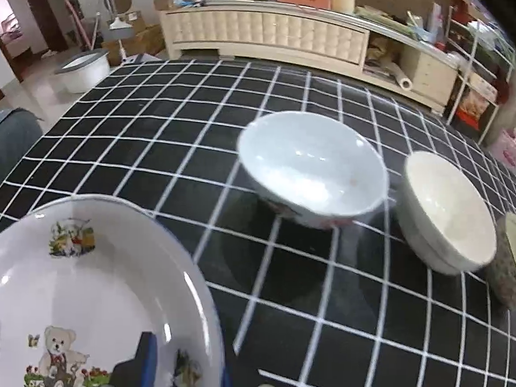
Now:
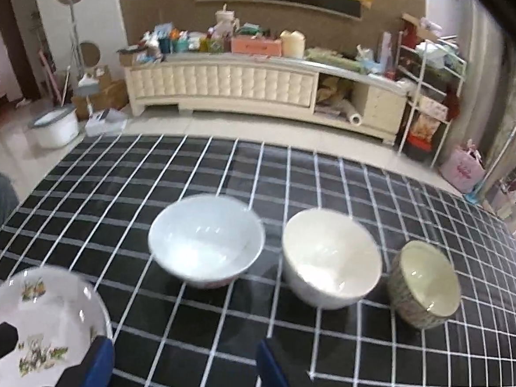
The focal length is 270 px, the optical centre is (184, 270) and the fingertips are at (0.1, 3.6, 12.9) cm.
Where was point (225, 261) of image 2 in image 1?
[331, 197]
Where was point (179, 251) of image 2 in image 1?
[271, 177]
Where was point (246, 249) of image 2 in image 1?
[356, 186]
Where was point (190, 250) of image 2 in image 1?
[284, 177]
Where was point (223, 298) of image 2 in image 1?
[328, 247]
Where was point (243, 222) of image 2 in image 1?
[355, 152]
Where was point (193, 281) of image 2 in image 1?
[307, 215]
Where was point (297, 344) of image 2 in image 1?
[408, 315]
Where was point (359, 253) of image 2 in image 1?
[469, 213]
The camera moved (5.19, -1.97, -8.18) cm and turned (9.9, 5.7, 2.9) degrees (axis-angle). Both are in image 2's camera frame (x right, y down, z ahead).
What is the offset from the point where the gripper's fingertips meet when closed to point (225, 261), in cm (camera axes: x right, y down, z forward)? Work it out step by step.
Match in image 1: (331, 197)
Lens distortion: too large to triangulate
Depth by eye ≈ 29.4 cm
Right of the camera = (x − centre x) × depth ÷ focal length = (225 − 184) × 29.4 ÷ 270 = 4.5 cm
Down from the camera = (y − centre y) × depth ÷ focal length = (261 − 270) × 29.4 ÷ 270 = -1.0 cm
From the fingertips = (right, down, depth) − fingertips = (4.5, -1.0, 29.4) − (0.1, 3.6, 12.9) = (4.4, -4.6, 16.5) cm
Between the fingers? no
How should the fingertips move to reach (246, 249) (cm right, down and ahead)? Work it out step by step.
Match in image 1: (356, 186)
Lens distortion: too large to triangulate
Depth by eye ≈ 27.9 cm
Right of the camera ≈ 6.5 cm
Down from the camera ≈ -2.3 cm
From the fingertips = (right, down, depth) − fingertips = (6.5, -2.3, 27.9) − (0.1, 3.6, 12.9) = (6.4, -5.9, 15.0) cm
Between the fingers? no
